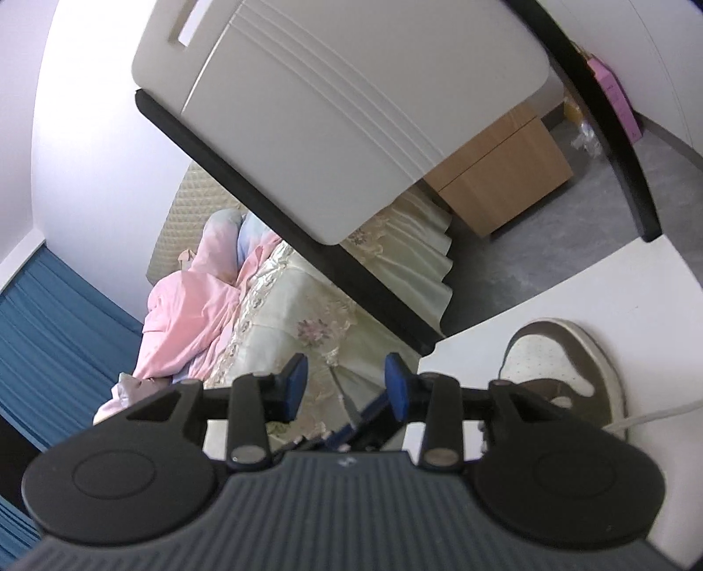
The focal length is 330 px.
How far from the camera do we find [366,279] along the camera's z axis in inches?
15.34

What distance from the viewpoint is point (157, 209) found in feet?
5.714

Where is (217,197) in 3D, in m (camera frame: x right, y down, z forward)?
(-0.619, -0.413, 1.477)

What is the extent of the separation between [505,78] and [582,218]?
80.6 centimetres

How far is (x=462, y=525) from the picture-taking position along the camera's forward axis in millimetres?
37

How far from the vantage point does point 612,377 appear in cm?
18.0

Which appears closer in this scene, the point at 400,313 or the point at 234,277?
the point at 400,313

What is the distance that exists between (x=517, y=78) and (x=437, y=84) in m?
0.066

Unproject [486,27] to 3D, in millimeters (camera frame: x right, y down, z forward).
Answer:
(105, -189, 171)

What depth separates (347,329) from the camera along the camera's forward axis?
23.24 inches

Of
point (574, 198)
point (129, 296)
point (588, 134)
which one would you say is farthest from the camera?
point (129, 296)

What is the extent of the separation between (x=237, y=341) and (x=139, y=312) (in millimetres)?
2658

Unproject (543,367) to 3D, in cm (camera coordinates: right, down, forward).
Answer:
(14.4, 6.2, 20.1)

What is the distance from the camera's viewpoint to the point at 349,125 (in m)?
0.263

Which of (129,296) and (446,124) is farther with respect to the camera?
(129,296)

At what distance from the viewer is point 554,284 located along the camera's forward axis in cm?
75.0

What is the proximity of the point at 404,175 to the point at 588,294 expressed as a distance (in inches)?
8.56

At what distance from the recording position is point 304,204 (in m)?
0.332

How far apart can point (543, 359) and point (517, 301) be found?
2.315 feet

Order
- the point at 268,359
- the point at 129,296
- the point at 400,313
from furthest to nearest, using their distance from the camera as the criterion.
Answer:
the point at 129,296 > the point at 268,359 > the point at 400,313

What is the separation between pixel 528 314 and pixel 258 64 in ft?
1.211

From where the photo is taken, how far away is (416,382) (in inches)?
3.76

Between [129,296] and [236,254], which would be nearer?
[236,254]
